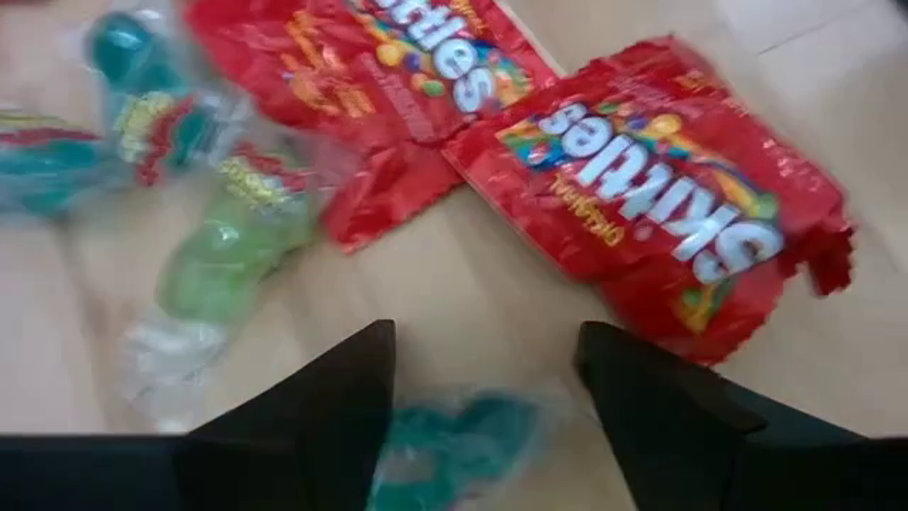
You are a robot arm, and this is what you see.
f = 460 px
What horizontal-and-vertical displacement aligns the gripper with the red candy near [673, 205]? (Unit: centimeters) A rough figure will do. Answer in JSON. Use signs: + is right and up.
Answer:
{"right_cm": 3, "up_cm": 3}
